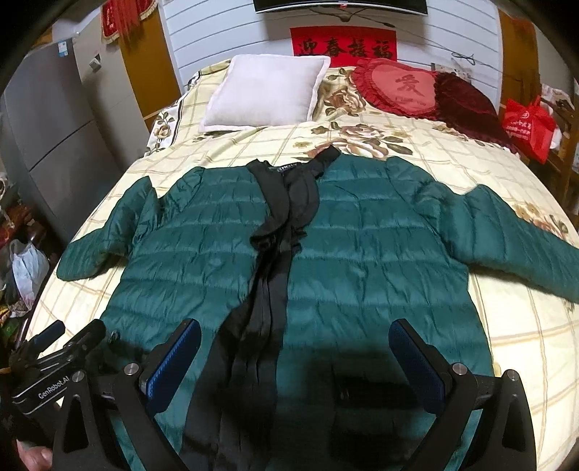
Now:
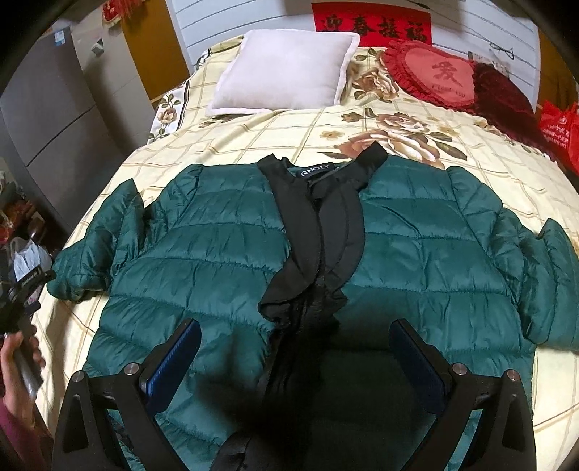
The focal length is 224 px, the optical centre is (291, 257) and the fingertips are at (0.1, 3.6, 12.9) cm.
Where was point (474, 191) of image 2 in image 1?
[404, 170]
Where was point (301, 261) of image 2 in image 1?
[277, 216]
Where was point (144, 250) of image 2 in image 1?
[162, 224]
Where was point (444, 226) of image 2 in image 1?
[377, 192]
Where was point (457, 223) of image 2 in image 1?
[387, 189]
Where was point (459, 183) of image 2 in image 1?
[392, 166]
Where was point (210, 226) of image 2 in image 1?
[213, 205]
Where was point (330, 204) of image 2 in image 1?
[297, 186]
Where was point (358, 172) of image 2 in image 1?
[316, 165]
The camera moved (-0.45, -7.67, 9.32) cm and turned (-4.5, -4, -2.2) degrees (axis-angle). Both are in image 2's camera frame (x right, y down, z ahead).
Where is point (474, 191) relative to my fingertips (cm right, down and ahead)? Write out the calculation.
Same point in image 1: (404, 170)
Lens distortion: too large to triangulate
Estimated depth ≈ 18.3 cm
Right of the camera ≈ 20.8 cm
Down from the camera ≈ -7.4 cm
Offset = (right, down, depth) - fingertips = (20.8, -7.4, 18.3) - (0.1, 3.6, 12.9) = (20.7, -11.0, 5.4) cm
Is that point where the fingertips would close? no
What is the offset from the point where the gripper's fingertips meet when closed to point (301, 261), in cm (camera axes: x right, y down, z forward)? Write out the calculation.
Same point in image 1: (277, 216)
Lens distortion: small
With the camera's turn undone = (277, 216) rotated by (4.5, 4, 2.2) degrees = (295, 197)
Disparity in y = 197 - 261 = -64 px
Pixels from centre = 197 - 257 = -60 px
Depth = (focal length * move down - pixels from centre * move ahead) / disparity = (224 * (-7.67) - (-60) * 9.32) / (-64) = (-1718.08 - (-559.2)) / (-64) = -1158.88 / (-64) = 18.1 cm
Right of the camera = (x - centre x) * depth / focal length = (301 - 291) * 18.1 / 224 = 0.8 cm
Down from the camera = (y - centre y) * depth / focal length = (261 - 257) * 18.1 / 224 = 0.3 cm
Offset = (right, down, depth) - fingertips = (0.8, 0.3, 18.1) - (0.1, 3.6, 12.9) = (0.7, -3.3, 5.2) cm
Is that point where the fingertips would close? no
